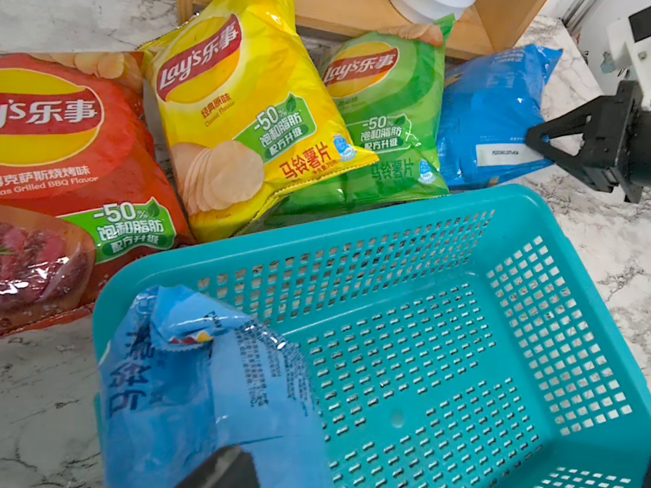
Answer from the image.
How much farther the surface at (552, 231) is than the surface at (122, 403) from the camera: 7.5 inches.
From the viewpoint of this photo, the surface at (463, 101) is 16.0 inches away.
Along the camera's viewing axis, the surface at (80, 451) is 13.1 inches out.
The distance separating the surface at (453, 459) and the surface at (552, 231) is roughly 8.2 inches.
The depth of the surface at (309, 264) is 13.0 inches.
